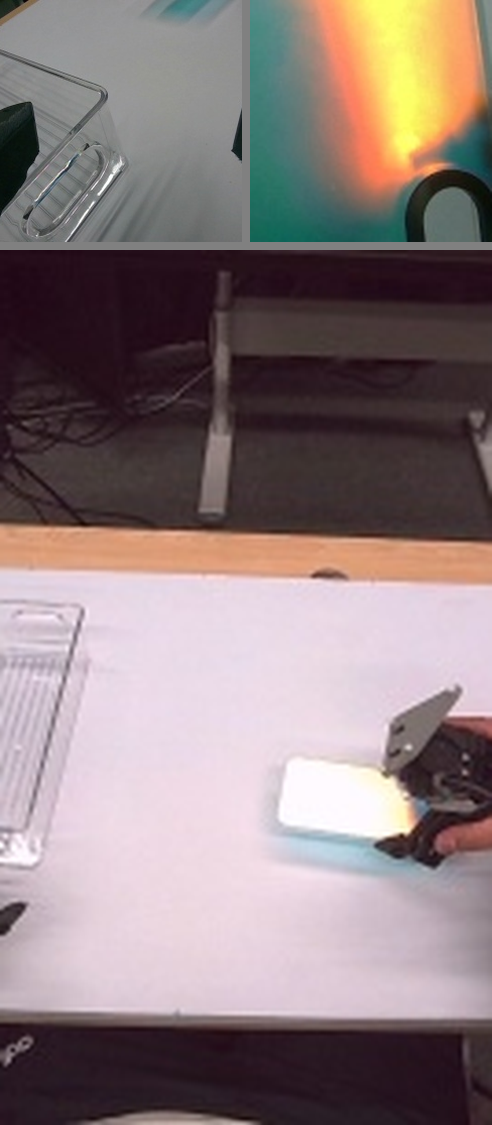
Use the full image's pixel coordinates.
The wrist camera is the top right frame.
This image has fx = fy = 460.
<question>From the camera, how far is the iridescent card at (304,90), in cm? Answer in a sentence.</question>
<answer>The distance between the lens and the iridescent card at (304,90) is 8.8 cm.</answer>
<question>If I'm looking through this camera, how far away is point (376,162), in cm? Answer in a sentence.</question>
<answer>Looking through the camera, point (376,162) is about 9.1 cm away.</answer>
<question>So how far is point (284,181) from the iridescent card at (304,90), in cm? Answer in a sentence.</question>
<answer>As the crow flies, point (284,181) to the iridescent card at (304,90) is 1.8 cm.</answer>
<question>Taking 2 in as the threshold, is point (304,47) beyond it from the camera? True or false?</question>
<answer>True</answer>
